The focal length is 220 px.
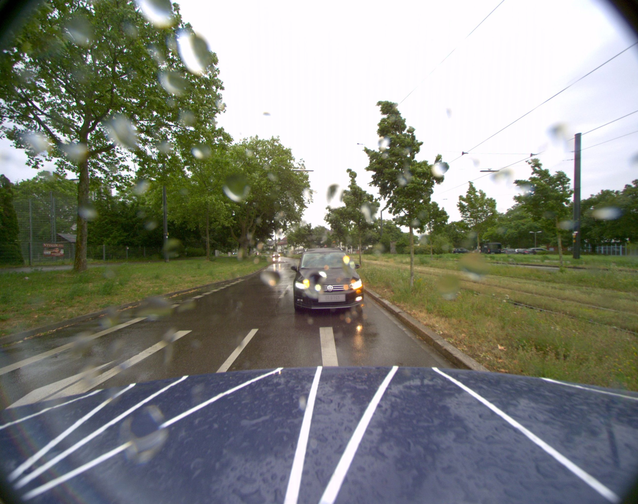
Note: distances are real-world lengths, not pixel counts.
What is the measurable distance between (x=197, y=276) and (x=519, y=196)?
1957 centimetres

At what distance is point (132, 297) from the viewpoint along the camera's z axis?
7.72 meters

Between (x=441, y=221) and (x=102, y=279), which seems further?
(x=441, y=221)

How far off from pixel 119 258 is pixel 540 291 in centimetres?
2968

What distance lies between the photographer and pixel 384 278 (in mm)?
9233

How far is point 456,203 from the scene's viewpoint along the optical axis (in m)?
18.1

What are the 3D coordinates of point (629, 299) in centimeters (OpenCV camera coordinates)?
(947, 138, 688)

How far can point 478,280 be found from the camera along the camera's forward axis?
1036 cm

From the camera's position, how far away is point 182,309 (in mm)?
6954

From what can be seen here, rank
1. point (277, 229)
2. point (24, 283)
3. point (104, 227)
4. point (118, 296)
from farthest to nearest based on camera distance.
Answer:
point (277, 229)
point (104, 227)
point (24, 283)
point (118, 296)

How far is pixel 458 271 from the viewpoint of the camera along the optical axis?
1561 centimetres

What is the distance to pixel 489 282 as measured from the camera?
10008 millimetres

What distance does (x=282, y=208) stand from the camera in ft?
96.8

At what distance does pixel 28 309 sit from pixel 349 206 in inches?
517

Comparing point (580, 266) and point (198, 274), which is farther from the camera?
point (580, 266)

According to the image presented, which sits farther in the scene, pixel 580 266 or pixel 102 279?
pixel 580 266

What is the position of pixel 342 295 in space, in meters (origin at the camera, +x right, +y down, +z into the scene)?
(0.52, 0.95, 5.25)

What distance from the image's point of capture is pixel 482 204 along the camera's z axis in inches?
638

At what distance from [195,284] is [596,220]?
2010 inches

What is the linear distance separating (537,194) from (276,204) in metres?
25.5

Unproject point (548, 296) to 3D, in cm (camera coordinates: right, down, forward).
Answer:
(732, 135, 717)

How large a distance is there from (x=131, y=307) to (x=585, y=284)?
54.0 feet

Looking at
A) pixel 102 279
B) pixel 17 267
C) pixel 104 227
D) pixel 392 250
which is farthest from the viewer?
pixel 392 250
